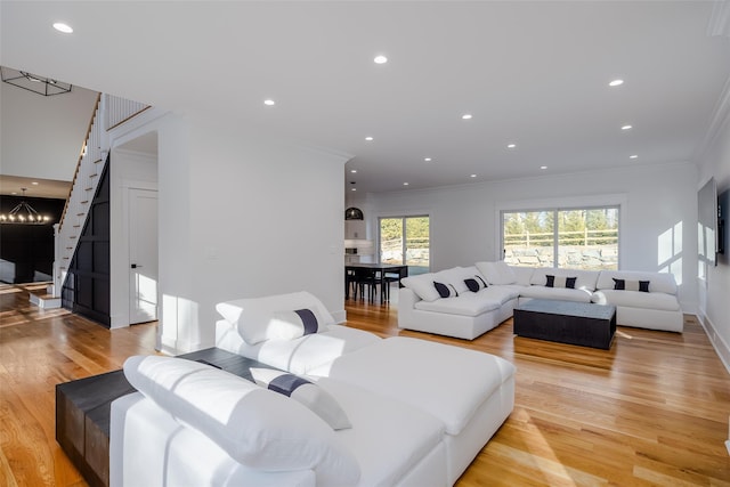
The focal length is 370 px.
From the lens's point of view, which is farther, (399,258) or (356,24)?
(399,258)

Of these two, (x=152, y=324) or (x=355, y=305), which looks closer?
(x=152, y=324)

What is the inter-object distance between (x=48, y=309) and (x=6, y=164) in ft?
9.22

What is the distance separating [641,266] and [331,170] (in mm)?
5823

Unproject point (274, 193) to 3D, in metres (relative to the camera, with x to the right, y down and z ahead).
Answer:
(-1.16, -0.64, 4.75)

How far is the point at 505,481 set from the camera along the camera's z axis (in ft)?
6.49

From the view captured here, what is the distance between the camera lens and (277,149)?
15.8 feet

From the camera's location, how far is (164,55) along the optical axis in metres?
2.69

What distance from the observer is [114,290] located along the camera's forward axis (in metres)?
5.25

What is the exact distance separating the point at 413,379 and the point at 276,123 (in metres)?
3.25

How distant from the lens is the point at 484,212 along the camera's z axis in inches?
339

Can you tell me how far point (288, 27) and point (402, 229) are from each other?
26.7ft

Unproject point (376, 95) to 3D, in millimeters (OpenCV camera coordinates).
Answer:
(110, -1361, 3412)

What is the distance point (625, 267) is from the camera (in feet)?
22.5

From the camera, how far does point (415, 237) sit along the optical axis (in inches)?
395

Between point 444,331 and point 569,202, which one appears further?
point 569,202

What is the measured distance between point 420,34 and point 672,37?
1.66 meters

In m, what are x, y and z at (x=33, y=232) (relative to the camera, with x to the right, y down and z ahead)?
(-9.68, -0.33, 10.87)

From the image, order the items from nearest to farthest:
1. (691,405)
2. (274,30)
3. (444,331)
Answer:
(274,30), (691,405), (444,331)

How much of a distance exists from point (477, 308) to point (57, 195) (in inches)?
452

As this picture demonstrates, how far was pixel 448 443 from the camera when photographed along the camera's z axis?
183 centimetres

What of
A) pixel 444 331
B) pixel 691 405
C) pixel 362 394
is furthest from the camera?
pixel 444 331

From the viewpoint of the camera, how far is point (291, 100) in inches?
140
